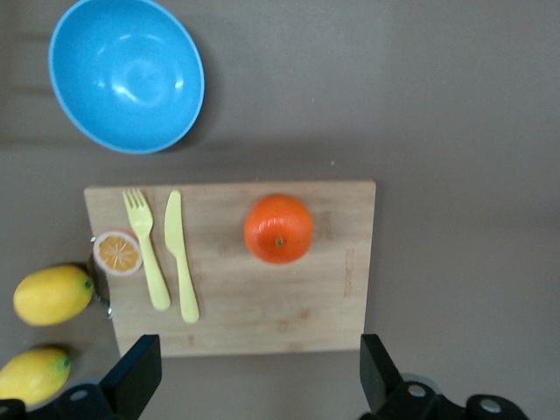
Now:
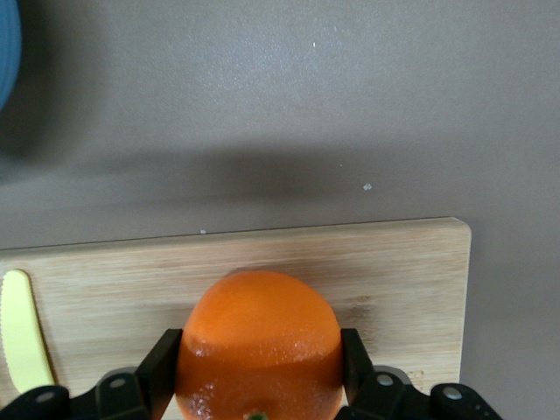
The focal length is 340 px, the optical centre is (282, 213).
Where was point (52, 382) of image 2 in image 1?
[183, 246]
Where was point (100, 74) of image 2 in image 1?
[219, 107]
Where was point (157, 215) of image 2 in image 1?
[237, 170]
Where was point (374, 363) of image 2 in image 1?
[331, 244]
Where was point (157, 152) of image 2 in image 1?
[240, 142]
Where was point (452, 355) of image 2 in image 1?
[367, 243]
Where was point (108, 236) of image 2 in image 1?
[214, 179]
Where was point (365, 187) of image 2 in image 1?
[331, 163]
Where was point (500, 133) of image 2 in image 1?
[391, 142]
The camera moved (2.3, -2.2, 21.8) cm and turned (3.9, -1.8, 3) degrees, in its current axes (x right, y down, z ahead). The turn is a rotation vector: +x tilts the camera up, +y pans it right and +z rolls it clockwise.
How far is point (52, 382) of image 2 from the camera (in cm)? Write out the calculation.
In image 1: (183, 246)
Lens distortion: small
With the camera's turn undone = (183, 246) rotated by (-3.9, 1.8, -3) degrees = (196, 274)
Parallax in x = 196 - 52 = 144 px
Pixels from centre = 196 - 282 = -86 px
Depth = (focal length * move right - pixels from centre * move ahead) / parallax = (340 * 2.3 - (-86) * 21.8) / 144 = (782 - (-1874.8)) / 144 = 2656.8 / 144 = 18.5 cm
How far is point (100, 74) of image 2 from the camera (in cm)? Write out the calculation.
In image 1: (219, 107)
Lens distortion: small
With the camera's turn undone = (219, 107) rotated by (-3.9, 1.8, -3) degrees = (226, 135)
Parallax in x = 226 - 100 = 126 px
Pixels from centre = 226 - 282 = -56 px
Depth = (focal length * move right - pixels from centre * move ahead) / parallax = (340 * 2.3 - (-56) * 21.8) / 126 = (782 - (-1220.8)) / 126 = 2002.8 / 126 = 15.9 cm
